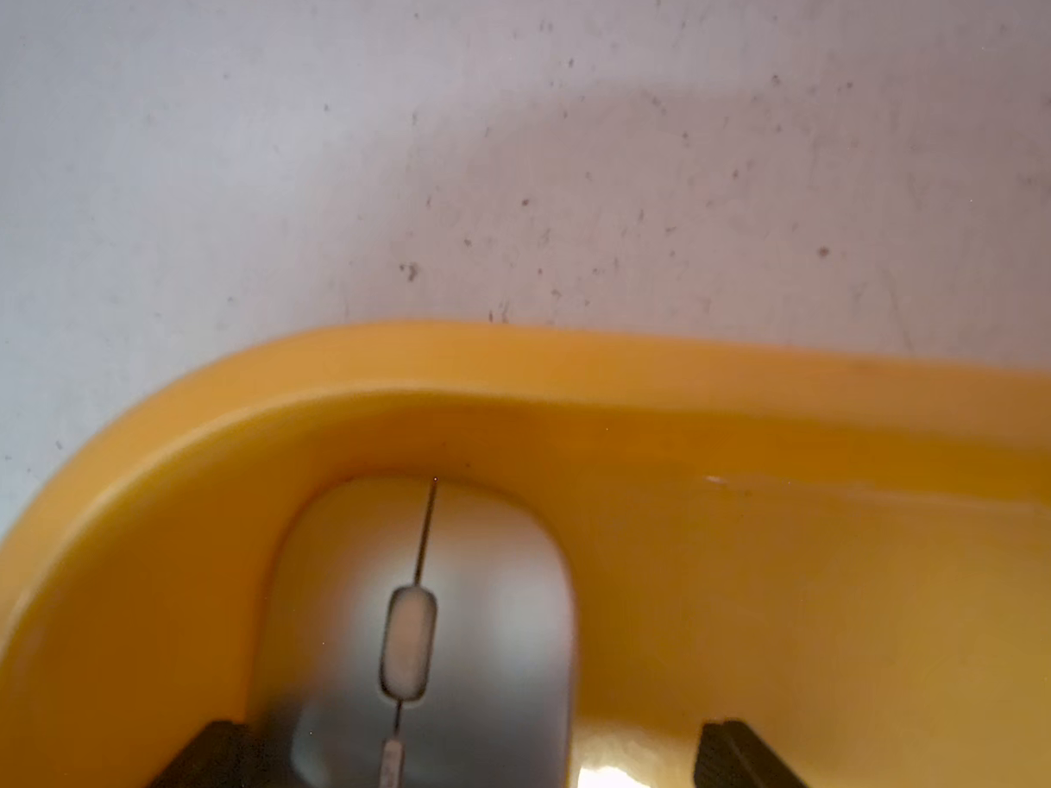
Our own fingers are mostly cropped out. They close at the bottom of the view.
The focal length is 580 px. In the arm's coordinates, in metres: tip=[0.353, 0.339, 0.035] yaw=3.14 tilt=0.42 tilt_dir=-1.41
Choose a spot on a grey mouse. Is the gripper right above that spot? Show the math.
Grey mouse: pixel (409, 705)
Going straight down, the gripper lands at: (499, 742)
Error right in the picture ≈ -0.015 m
Error up in the picture ≈ 0.006 m
Picture right, in the arm's axes = (cos(yaw), sin(yaw)) = (cos(3.14), sin(3.14)) = (-1.000, 0.002)
Picture up, in the arm's axes = (-sin(yaw), cos(yaw)) = (-0.002, -1.000)
Move = error right * picture right + error up * picture up = -0.015 * (-1.000, 0.002) + 0.006 * (-0.002, -1.000) = (0.015, -0.006) m
Goal = tip + move = (0.353, 0.339) + (0.015, -0.006) = (0.368, 0.333) m
Length of the move = sqrt(0.015^2 + (-0.006)^2) = 0.016 m
Lined up (within 0.02 m)? 0.016 < 0.02, so yes
